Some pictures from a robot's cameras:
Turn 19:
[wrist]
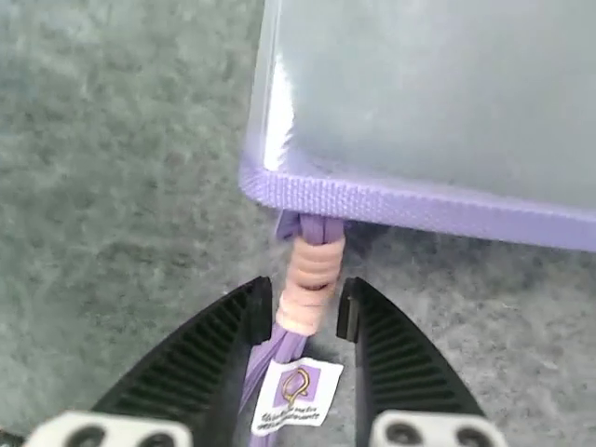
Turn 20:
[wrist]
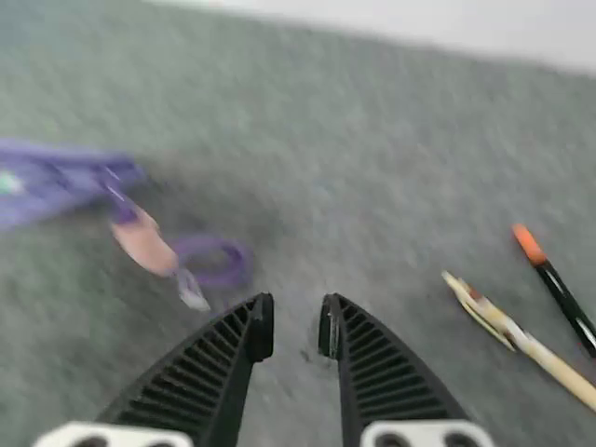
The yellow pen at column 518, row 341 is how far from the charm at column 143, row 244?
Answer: ~23.2 cm
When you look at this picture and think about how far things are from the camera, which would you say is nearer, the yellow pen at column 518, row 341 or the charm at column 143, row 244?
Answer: The charm.
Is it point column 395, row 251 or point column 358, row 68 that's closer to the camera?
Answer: It looks like point column 395, row 251 is nearer.
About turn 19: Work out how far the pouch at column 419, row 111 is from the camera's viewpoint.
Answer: 12.7 cm, roughly.
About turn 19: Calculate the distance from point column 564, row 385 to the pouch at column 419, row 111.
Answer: ~11.8 cm
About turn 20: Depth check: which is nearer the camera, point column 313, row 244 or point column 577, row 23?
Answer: That would be point column 313, row 244.
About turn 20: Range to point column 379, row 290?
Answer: Approximately 29.0 cm.
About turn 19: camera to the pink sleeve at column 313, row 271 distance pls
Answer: About 12.2 cm.
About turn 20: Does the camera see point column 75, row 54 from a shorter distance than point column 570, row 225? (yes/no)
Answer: No
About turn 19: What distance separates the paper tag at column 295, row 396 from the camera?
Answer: Close to 16.1 cm.
